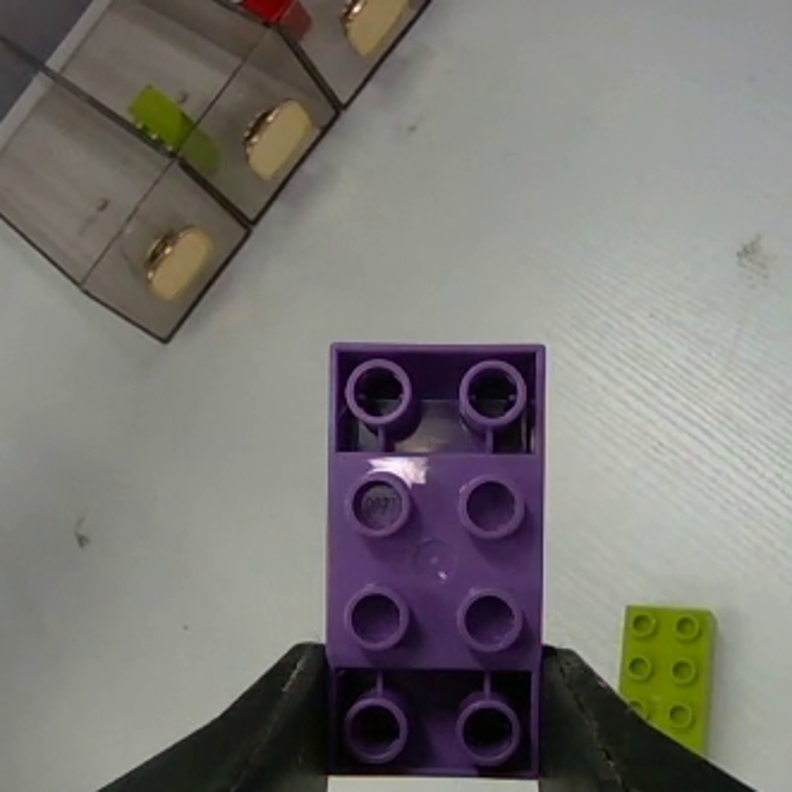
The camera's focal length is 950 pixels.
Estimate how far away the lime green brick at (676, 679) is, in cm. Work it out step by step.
Physical size ~ 3.2 cm
Opposite edges: (621, 675), (712, 683)
Size in the image = sqrt((712 - 621)**2 + (683 - 675)**2) = 91 px
Depth = focal length * physical size / size in the image = 950 * 3.2 / 91 = 33.4 cm
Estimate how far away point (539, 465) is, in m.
0.136
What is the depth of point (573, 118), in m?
0.443
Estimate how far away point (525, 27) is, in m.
0.468
